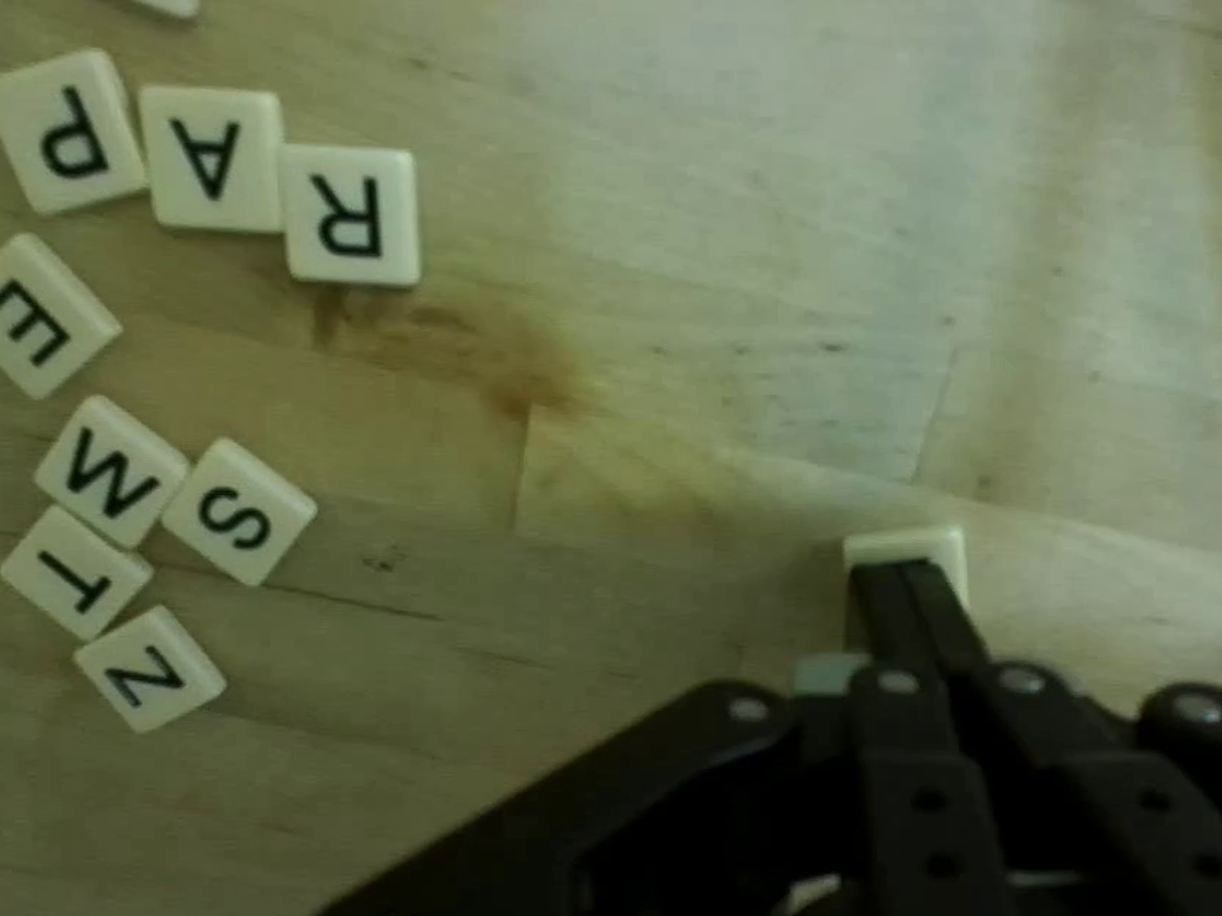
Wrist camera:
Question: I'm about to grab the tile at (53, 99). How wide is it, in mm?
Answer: I'd say 19 millimetres.

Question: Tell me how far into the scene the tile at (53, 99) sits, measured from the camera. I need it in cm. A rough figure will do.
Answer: 15 centimetres, roughly.

